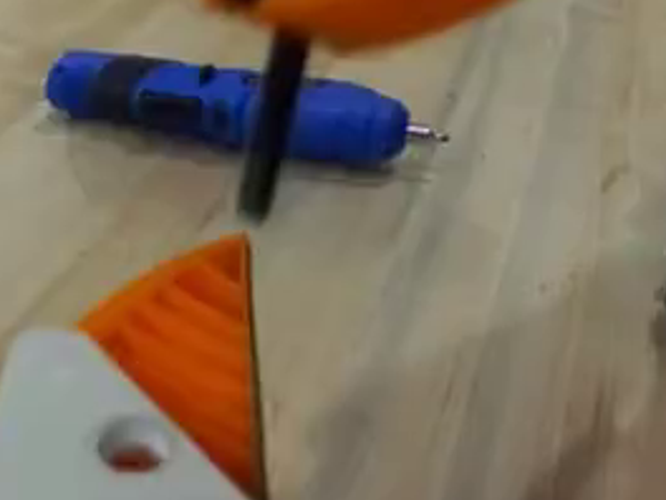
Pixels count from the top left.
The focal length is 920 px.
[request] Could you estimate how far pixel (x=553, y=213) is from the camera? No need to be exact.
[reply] Approximately 53 centimeters.
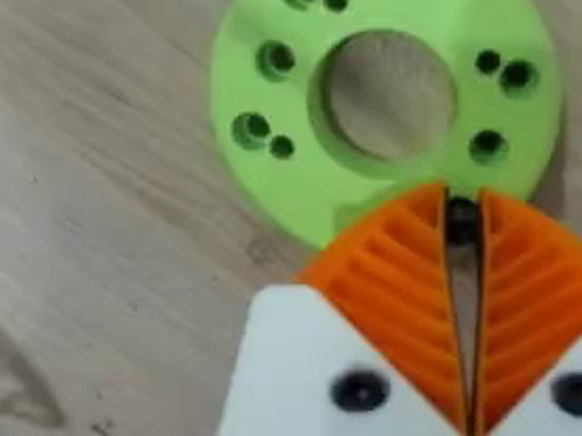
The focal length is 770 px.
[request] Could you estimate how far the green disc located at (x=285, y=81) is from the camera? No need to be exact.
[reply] Approximately 19 centimeters.
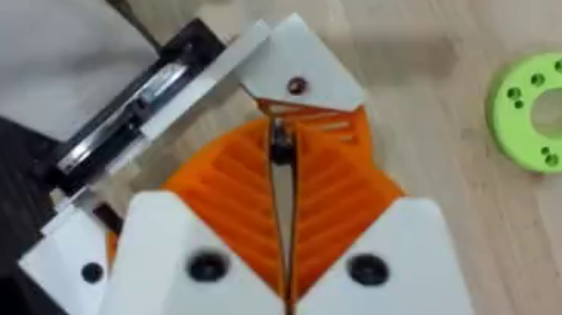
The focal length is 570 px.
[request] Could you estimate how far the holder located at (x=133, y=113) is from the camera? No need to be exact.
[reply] Approximately 24 centimeters.
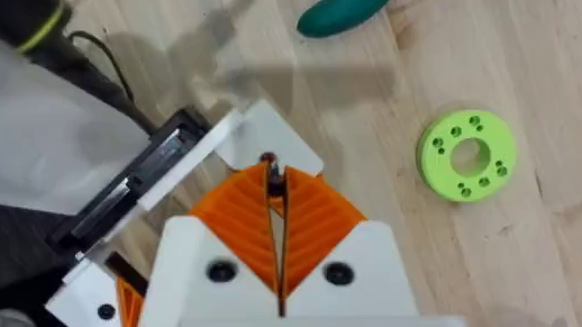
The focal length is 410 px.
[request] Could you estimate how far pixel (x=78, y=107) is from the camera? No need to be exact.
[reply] Approximately 16 centimeters.
